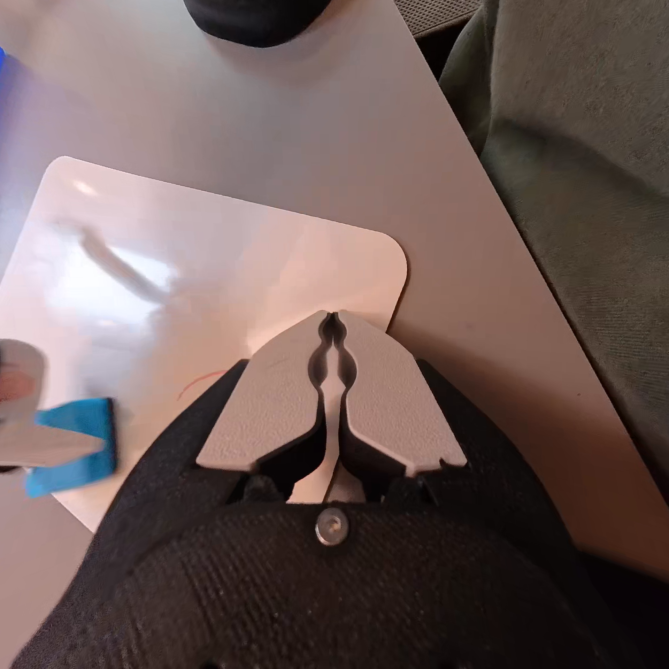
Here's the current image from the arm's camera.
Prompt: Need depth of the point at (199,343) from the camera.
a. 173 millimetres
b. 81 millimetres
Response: a

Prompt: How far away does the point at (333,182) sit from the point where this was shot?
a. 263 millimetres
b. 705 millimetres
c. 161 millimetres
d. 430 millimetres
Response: c

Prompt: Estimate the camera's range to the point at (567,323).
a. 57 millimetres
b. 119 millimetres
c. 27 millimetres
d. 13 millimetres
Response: b

